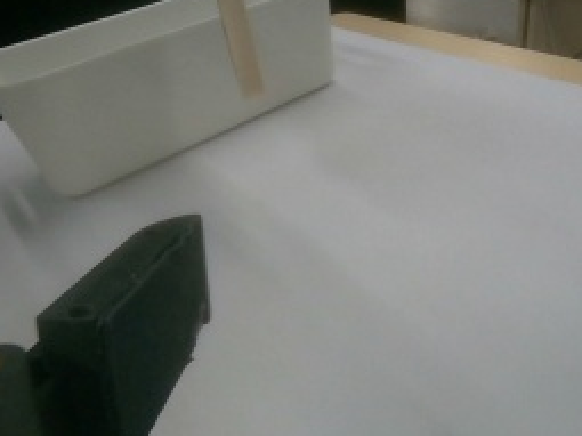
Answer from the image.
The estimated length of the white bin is twenty-six centimetres.
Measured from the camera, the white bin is thirty-six centimetres away.
